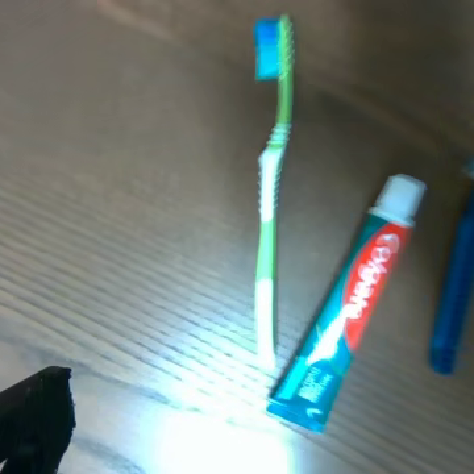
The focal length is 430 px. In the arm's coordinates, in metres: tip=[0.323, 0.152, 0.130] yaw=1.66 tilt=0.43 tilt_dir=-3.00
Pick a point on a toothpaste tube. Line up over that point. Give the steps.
Toothpaste tube: at (302, 400)
Going straight down, the gripper lands at: (272, 290)
Offset right in the image ≈ 0.016 m
Offset up in the image ≈ -0.059 m
Image right, in the arm's axes = (cos(yaw), sin(yaw)) = (cos(1.66), sin(1.66)) = (-0.089, 0.996)
Image up, in the arm's axes = (-sin(yaw), cos(yaw)) = (-0.996, -0.089)
Move = offset right * image right + offset up * image up = 0.016 * (-0.089, 0.996) + (-0.059) * (-0.996, -0.089) = (0.057, 0.021) m
Goal = tip + move = (0.323, 0.152) + (0.057, 0.021) = (0.380, 0.173) m
Distance to move = sqrt(0.057^2 + 0.021^2) = 0.061 m
Lined up before moving (within 0.02 m)? 0.061 >= 0.02, so no
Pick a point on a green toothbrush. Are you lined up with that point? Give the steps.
Green toothbrush: at (273, 30)
Going straight down, the gripper lands at: (272, 290)
Offset right in the image ≈ -0.002 m
Offset up in the image ≈ 0.140 m
Image right, in the arm's axes = (cos(yaw), sin(yaw)) = (cos(1.66), sin(1.66)) = (-0.089, 0.996)
Image up, in the arm's axes = (-sin(yaw), cos(yaw)) = (-0.996, -0.089)
Move = offset right * image right + offset up * image up = -0.002 * (-0.089, 0.996) + 0.140 * (-0.996, -0.089) = (-0.139, -0.014) m
Goal = tip + move = (0.323, 0.152) + (-0.139, -0.014) = (0.184, 0.138) m
Distance to move = sqrt((-0.139)^2 + (-0.014)^2) = 0.140 m
Lined up (within 0.02 m)? 0.140 >= 0.02, so no
